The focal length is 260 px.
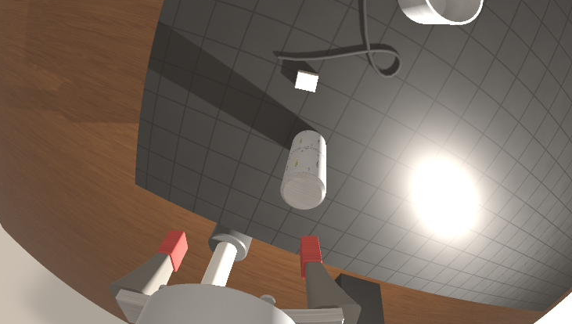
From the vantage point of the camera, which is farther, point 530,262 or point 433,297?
point 433,297

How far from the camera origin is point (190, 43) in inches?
14.10

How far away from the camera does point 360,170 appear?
426 millimetres

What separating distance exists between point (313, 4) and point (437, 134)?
27.6cm

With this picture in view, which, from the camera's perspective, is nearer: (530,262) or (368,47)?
(368,47)

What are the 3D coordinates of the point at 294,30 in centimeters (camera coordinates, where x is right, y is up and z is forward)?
(1.1, 18.3, 33.4)

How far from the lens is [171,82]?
0.39m

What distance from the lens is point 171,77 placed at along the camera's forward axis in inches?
15.31

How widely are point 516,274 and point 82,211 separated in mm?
2855

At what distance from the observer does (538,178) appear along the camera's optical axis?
374 mm

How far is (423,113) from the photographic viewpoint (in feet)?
1.19

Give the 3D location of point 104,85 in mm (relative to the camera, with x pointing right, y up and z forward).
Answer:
(-1057, 444, 1227)

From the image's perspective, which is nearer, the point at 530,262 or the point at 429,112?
the point at 429,112

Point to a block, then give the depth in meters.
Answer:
(306,81), 0.352 meters

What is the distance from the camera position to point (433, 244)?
0.49 meters

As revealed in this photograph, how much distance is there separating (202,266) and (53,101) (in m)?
1.70

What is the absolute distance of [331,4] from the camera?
0.31 m

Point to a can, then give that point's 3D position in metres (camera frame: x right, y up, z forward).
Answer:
[305,171], at (0.022, -0.011, 0.292)

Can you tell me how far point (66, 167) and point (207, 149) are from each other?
2006 mm
